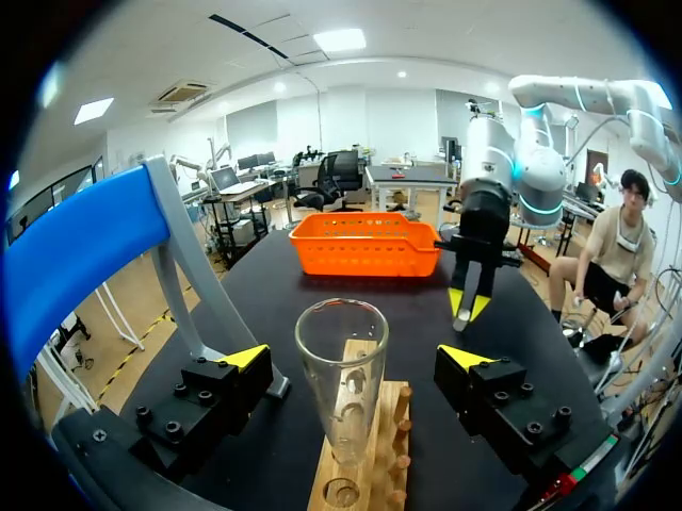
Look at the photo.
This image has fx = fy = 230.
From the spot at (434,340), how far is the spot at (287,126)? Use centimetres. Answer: 568.1 cm
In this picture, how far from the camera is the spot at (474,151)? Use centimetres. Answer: 30.3 cm
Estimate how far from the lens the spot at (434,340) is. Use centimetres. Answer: 29.8 cm
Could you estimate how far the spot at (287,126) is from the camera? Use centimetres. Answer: 449.6 cm
